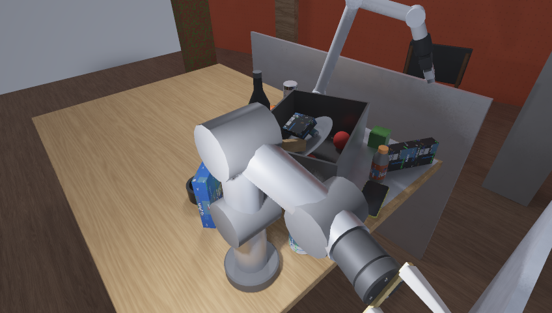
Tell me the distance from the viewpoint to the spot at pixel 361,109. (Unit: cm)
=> I'd estimate 107.2 centimetres.
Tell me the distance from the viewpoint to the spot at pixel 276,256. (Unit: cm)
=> I'd estimate 70.7 centimetres.
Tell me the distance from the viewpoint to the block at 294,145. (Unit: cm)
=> I'd estimate 93.6 centimetres.
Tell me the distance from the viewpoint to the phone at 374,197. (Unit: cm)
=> I'd estimate 89.5 centimetres.
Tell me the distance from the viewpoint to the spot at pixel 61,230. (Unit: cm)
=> I'd estimate 193.5 centimetres.
